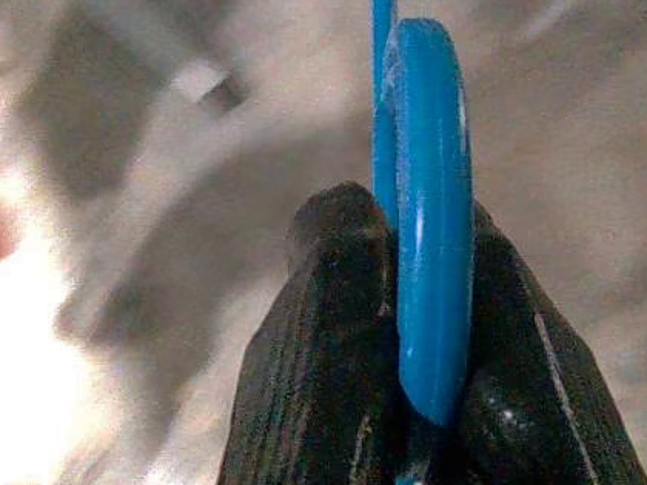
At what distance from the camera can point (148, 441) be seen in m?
0.660

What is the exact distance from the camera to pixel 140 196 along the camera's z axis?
698 mm

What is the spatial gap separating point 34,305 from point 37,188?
12.9 cm

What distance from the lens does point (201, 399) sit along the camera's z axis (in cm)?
66.4

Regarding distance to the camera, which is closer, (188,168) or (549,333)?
(549,333)

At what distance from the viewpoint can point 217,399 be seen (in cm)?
66.3

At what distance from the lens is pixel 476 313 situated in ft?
0.221

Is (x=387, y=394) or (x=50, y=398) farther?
(x=50, y=398)

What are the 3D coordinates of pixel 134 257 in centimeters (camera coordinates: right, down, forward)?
(-20.5, 1.6, 68.9)

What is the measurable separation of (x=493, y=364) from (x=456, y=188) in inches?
0.69

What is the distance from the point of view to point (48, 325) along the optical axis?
26.92 inches

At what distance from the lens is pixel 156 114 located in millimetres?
712

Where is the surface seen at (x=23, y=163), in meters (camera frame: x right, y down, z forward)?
(-0.338, -0.089, 0.710)

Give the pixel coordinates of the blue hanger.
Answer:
[429,219]

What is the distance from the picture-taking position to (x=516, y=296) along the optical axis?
68 mm

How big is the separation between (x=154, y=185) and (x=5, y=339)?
0.225 meters

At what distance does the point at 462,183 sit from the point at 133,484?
0.676 meters
